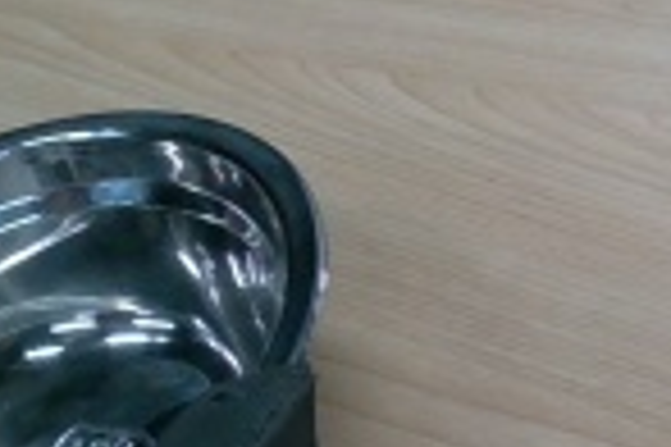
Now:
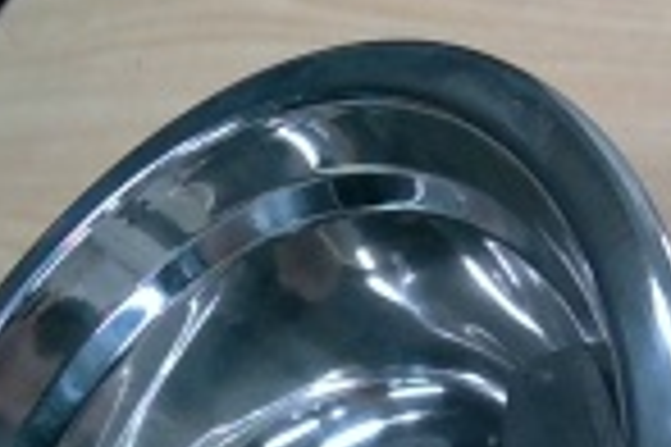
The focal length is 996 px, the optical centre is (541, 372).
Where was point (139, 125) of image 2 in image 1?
out of view
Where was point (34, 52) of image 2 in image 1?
out of view
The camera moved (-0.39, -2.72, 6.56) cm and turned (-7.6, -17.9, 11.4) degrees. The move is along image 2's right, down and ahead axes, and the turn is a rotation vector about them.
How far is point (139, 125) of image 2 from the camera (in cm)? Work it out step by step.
In image 1: out of view, so can't triangulate
Depth by eye: about 32.1 cm
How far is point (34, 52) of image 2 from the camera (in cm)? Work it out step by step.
In image 1: out of view, so can't triangulate
Depth by eye: about 41.6 cm
